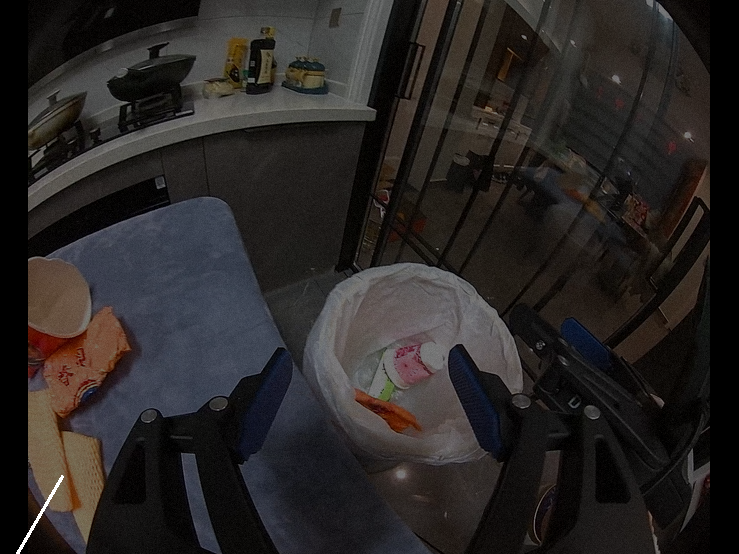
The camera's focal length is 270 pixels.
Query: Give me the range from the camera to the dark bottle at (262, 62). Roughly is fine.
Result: It's 621 mm away.
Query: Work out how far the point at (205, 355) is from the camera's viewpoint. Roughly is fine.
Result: I'd estimate 211 mm.
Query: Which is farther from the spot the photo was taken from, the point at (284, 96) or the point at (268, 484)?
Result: My answer is the point at (284, 96).
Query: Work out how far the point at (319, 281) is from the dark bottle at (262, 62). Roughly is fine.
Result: They're about 977 mm apart.
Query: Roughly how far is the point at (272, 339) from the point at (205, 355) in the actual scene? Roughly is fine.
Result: Approximately 70 mm.
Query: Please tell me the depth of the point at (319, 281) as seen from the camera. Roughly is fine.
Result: That's 1245 mm.
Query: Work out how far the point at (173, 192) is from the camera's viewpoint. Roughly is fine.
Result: That's 546 mm.
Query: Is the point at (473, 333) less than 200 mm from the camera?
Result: no
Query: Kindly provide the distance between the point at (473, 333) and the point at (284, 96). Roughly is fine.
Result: I get 894 mm.
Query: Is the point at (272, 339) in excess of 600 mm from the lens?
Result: no
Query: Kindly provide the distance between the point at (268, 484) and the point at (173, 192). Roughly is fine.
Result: Just about 710 mm.
